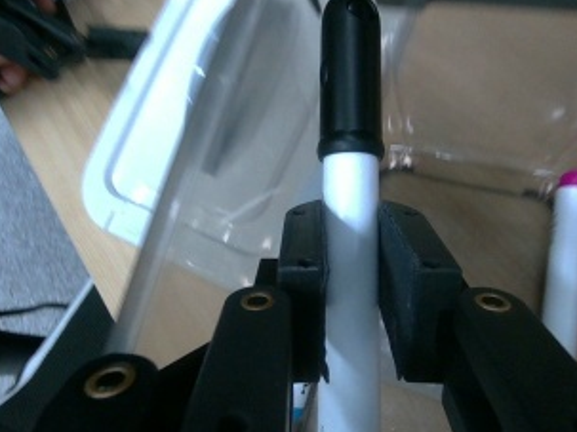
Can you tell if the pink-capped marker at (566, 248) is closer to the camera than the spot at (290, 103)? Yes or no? Yes.
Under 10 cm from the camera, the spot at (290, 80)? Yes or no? No.
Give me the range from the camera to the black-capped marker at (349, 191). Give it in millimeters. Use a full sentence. The range from the camera to the black-capped marker at (349, 191) is 99 mm.
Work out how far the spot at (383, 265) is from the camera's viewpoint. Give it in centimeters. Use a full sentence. The range from the camera to the spot at (383, 265) is 9.4 cm.
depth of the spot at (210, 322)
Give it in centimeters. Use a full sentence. Looking through the camera, the spot at (210, 322) is about 24.9 cm away.
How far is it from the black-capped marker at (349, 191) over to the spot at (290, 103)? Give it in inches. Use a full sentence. Going straight from the black-capped marker at (349, 191) to the spot at (290, 103) covers 6.6 in.
